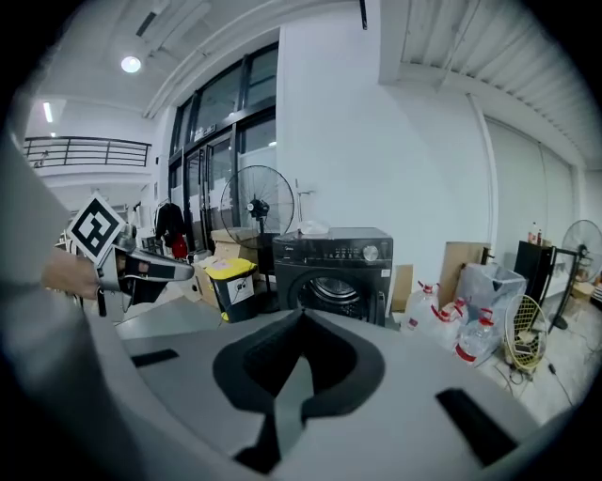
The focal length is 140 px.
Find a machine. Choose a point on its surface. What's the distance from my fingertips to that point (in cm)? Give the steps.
Where the fingertips would meet: at (294, 306), depth ~ 10.7 cm
Machine: at (334, 268), depth ~ 65.1 cm
Forward = object depth - fingertip depth = 65.1 - 10.7 = 54.4 cm
Right of the fingertips ~ 15.3 cm
Down from the fingertips ~ 8.2 cm
Distance = sqrt(forward**2 + right**2 + down**2) = sqrt(54.4**2 + 15.3**2 + 8.2**2) = 57.1 cm
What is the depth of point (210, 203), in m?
2.36
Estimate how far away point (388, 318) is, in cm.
115.3
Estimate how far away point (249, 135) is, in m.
1.97
